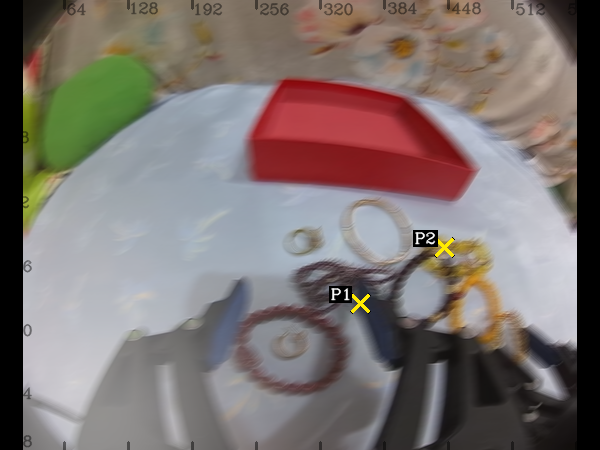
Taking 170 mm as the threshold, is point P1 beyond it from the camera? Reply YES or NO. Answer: NO.
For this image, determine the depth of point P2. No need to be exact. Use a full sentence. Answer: In camera coordinates, point P2 has a depth of 158 mm.
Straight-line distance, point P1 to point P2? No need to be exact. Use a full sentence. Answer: Measured in 3D, the distance from point P1 to point P2 is 112 mm.
